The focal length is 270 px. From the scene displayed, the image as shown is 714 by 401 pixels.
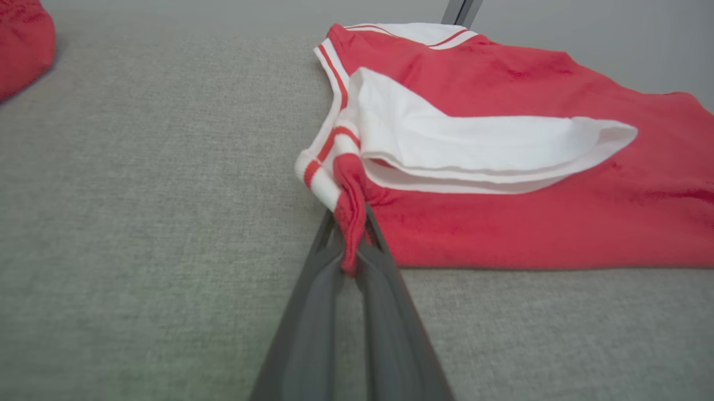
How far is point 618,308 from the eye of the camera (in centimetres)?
11.3

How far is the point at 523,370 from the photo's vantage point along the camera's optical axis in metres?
0.09

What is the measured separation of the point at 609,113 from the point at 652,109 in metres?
0.06

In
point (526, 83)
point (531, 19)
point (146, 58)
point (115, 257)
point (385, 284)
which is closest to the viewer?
point (385, 284)

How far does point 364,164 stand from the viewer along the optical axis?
109 mm

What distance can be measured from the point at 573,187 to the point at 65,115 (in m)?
0.27

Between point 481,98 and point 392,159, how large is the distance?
131 millimetres

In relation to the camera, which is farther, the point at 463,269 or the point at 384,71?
the point at 384,71

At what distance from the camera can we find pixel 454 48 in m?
0.25

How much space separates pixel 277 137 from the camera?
140 mm

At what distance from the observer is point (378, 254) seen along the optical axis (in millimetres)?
76

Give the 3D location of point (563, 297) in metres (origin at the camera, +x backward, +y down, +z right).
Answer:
(-0.111, 0.044, 0.087)

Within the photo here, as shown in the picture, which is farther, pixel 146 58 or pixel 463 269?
pixel 146 58

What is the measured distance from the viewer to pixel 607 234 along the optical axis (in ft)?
0.43

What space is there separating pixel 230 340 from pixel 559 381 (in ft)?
0.37

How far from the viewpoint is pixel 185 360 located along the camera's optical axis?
7.8cm

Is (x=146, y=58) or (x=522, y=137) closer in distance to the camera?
(x=522, y=137)

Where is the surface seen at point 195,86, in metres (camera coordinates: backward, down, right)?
(-0.159, -0.064, -0.096)

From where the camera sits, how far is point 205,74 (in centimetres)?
16.9

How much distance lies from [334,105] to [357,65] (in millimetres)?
55

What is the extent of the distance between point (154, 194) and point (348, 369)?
0.10 m

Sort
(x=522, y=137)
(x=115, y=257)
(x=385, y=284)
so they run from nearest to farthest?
(x=385, y=284)
(x=115, y=257)
(x=522, y=137)

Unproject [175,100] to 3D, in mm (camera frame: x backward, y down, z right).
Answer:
(-148, -52, -100)
